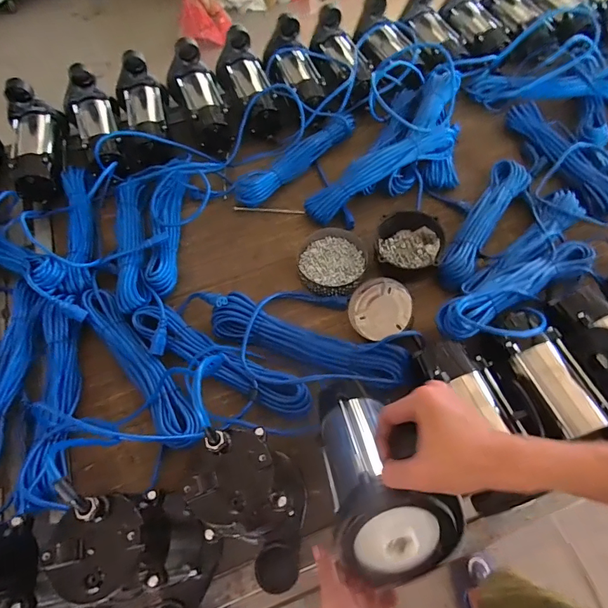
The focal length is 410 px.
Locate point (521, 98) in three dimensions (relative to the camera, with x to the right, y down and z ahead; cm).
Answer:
(52.6, -49.8, 98.8)

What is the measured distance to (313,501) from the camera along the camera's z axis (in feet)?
1.931

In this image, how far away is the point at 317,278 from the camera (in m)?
0.785

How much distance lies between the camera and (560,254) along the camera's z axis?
2.419ft

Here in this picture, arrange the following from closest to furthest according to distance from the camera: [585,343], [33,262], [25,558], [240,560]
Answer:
1. [25,558]
2. [240,560]
3. [585,343]
4. [33,262]

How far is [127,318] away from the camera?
72.5cm

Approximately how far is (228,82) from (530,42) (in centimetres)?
81.3

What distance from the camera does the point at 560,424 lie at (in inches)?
22.67

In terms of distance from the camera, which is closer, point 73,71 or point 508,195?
point 508,195

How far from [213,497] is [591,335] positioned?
598 millimetres

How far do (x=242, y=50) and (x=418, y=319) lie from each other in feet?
2.624

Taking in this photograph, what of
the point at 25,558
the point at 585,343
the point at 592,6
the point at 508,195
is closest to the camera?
the point at 25,558

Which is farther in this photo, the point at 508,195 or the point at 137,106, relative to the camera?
the point at 137,106

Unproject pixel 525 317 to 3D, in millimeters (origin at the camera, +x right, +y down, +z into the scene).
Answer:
(350, 21, 647)

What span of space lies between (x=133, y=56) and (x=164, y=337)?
69.6 centimetres

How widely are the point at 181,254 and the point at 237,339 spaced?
26.8cm

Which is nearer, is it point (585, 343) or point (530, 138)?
point (585, 343)

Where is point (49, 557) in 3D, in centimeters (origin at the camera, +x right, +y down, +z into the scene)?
(-21.5, 21.4, 34.5)

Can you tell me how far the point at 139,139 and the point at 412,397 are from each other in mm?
870

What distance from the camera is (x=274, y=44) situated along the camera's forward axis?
1.086 metres

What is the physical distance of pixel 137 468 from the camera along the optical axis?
2.119 feet

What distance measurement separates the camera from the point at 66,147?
1.053 meters

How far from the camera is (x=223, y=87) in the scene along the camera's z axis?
1.081 m
